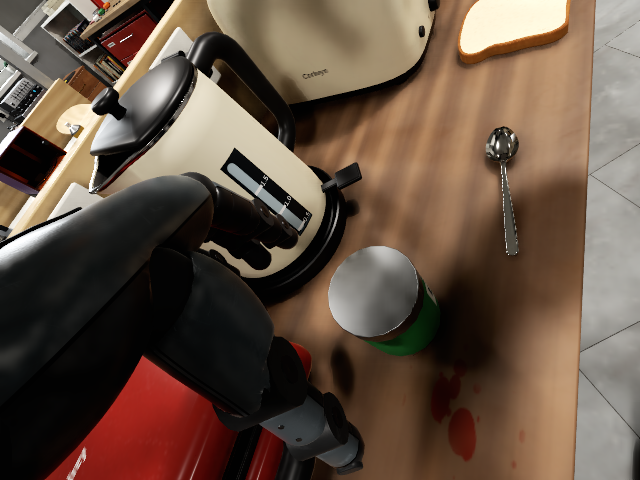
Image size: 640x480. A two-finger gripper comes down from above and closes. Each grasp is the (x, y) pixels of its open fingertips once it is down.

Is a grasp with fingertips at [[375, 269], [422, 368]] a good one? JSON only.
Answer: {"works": false, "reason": "finger_hits_object"}

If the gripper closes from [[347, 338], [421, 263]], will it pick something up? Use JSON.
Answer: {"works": true}

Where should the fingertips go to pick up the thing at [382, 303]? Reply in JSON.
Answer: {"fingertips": [[347, 341], [420, 260]]}

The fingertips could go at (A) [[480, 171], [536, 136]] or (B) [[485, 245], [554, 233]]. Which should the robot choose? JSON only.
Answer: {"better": "A", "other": "misses"}

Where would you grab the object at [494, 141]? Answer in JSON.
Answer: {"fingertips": [[488, 182], [521, 173]]}

